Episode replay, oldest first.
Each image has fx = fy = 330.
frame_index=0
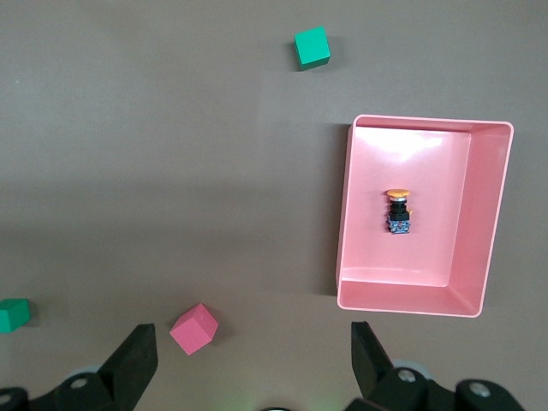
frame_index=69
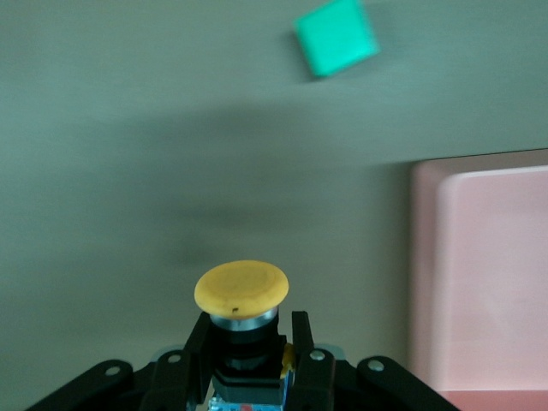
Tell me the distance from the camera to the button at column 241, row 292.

Close to 13.9 cm.

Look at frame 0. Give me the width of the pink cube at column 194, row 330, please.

I'd put it at 8.0 cm.

